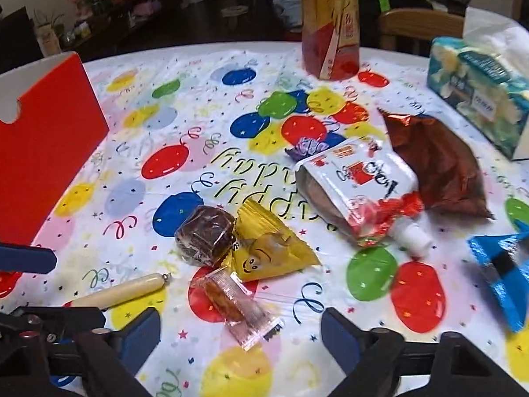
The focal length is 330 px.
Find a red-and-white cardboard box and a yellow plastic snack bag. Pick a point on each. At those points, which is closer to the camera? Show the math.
Red-and-white cardboard box: pixel (37, 118), depth ≈ 24.8 cm
Yellow plastic snack bag: pixel (267, 249), depth ≈ 19.1 cm
Depths: 19.1 < 24.8
Answer: yellow plastic snack bag
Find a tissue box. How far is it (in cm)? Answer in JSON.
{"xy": [494, 110], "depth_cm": 24.1}
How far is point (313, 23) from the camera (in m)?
0.316
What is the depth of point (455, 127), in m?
0.284
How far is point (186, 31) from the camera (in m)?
2.806
